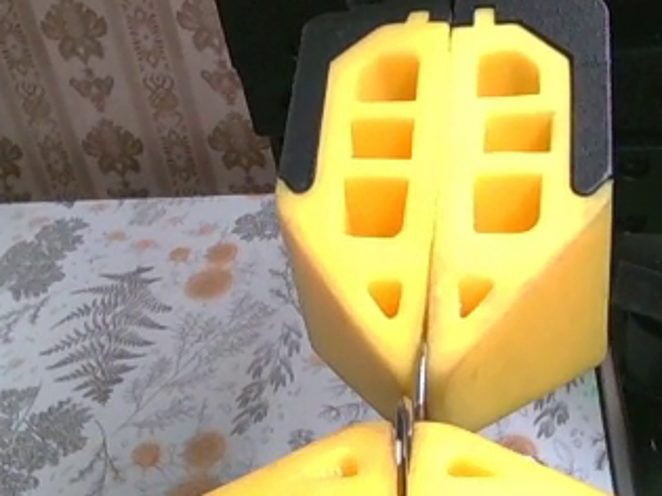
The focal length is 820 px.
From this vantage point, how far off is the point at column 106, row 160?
0.897m
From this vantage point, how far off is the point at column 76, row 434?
0.592m
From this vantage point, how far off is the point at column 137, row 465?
0.561m
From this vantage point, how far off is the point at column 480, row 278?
0.110m
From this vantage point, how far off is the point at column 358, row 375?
0.119m
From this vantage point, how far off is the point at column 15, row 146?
0.906m
